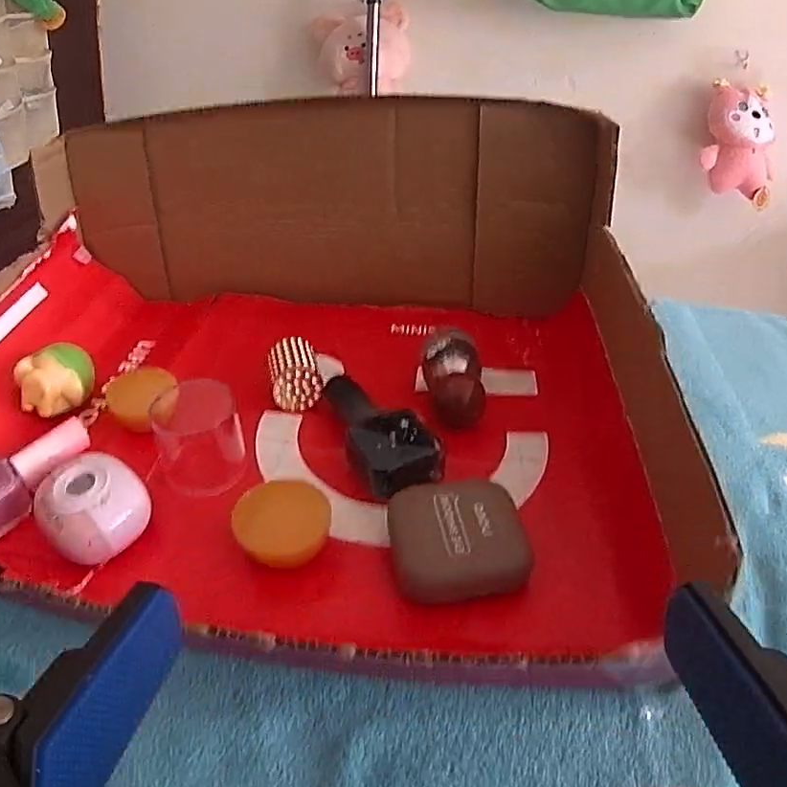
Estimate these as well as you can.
Suppose a detector swapped the horizontal pixel positions of the yellow-green toy and the dark red figurine, with x growing rightward. Would the x-value it gives the yellow-green toy be too small or too large?
A. too large
B. too small
A. too large
If a bug swapped left and right in a detector, which object would it wrongly call the left one, the bead roll or the yellow-green toy?
A. the yellow-green toy
B. the bead roll
B. the bead roll
